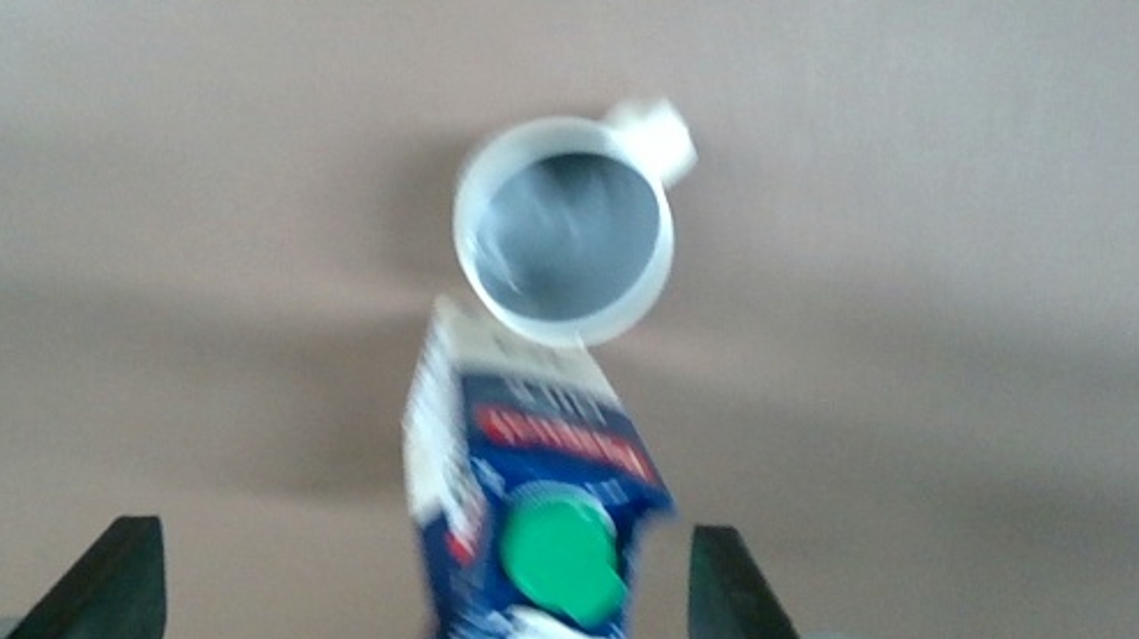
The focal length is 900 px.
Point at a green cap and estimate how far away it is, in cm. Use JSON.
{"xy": [556, 547], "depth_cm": 24.9}
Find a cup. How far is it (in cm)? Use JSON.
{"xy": [561, 215], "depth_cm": 43.2}
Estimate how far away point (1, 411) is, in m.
0.43
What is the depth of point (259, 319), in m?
0.43
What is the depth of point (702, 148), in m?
0.43
